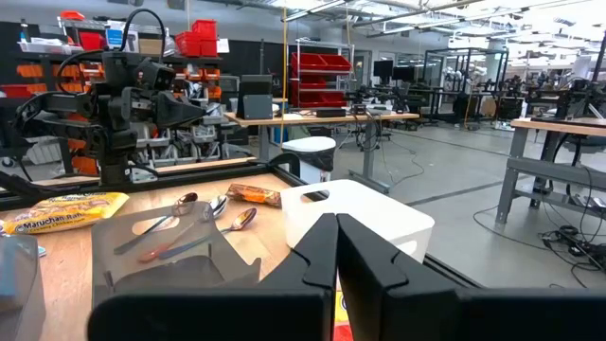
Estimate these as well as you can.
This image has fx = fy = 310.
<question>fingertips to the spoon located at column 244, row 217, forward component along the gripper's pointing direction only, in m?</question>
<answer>0.362</answer>
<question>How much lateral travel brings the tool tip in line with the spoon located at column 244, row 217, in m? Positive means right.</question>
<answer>-0.113</answer>
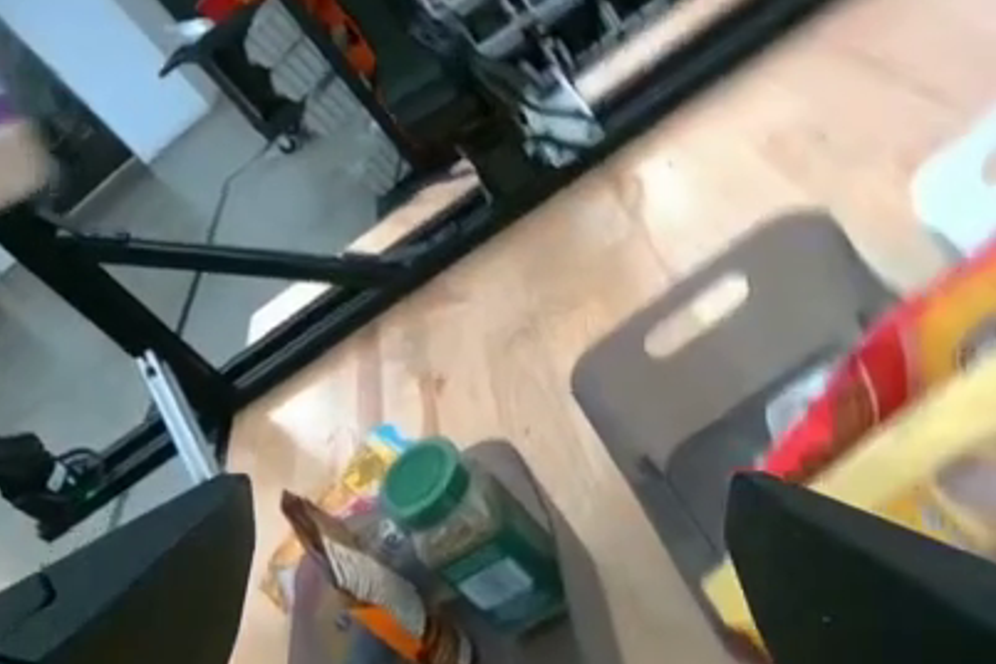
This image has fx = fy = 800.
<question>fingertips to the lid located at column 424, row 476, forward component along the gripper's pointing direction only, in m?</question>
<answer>0.221</answer>
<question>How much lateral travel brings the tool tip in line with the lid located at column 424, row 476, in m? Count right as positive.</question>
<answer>-0.004</answer>
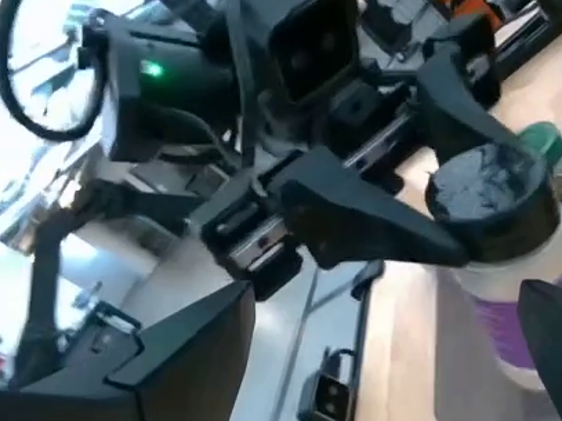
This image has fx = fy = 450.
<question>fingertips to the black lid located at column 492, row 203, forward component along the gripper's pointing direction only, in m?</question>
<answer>0.046</answer>
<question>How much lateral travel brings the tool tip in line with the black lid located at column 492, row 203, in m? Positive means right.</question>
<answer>+0.040</answer>
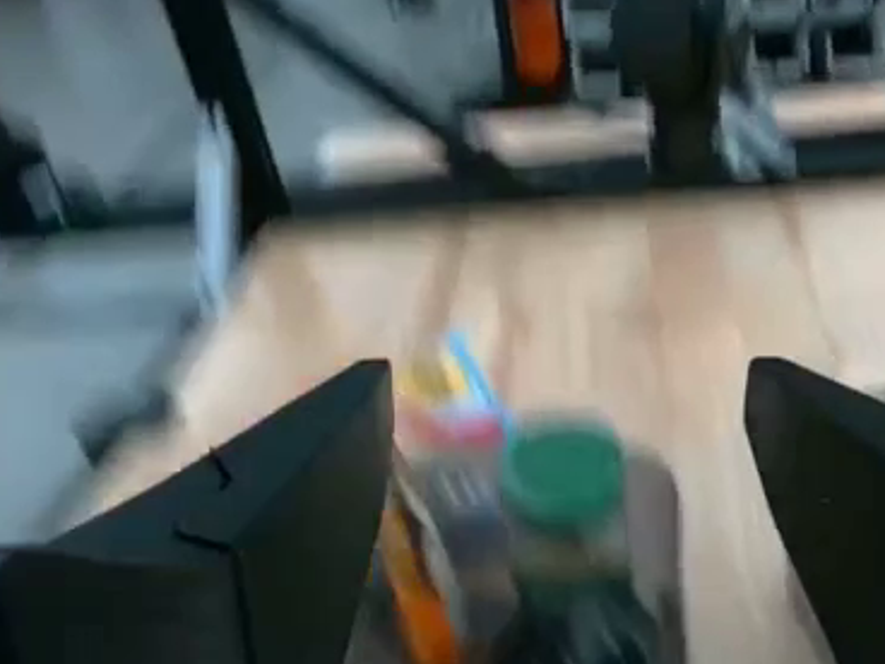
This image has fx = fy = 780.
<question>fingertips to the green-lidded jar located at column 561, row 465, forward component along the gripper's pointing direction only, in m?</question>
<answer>0.124</answer>
